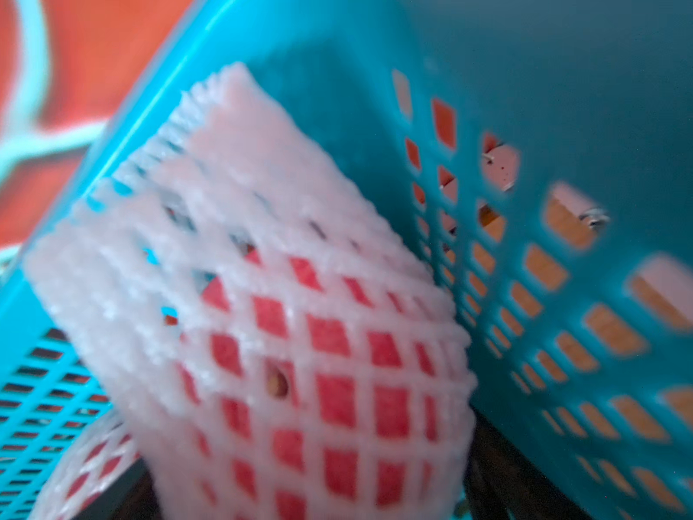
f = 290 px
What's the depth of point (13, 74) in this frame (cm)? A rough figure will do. approx. 7 centimetres
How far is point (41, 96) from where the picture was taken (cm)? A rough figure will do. approx. 7 centimetres
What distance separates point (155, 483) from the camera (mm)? approx. 60 millimetres
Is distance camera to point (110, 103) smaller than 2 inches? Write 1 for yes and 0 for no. 0
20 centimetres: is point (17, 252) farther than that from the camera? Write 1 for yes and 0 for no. 0
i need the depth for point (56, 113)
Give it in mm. approx. 77 millimetres
